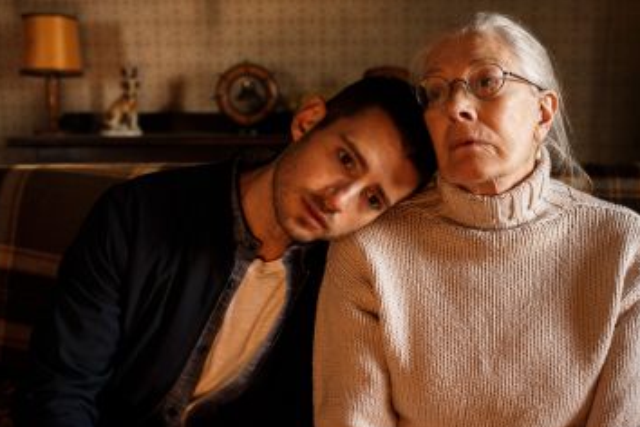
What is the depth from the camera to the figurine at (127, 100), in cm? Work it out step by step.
Edges: (123, 66), (123, 136)
Actual span across the view ≈ 36.0 cm
Span in the image = 136 - 66 = 70 px
Focal length ≈ 720 px
Distance from the camera = focal length · actual span / span in the image = 720 · 36.0 / 70 = 370.3 cm
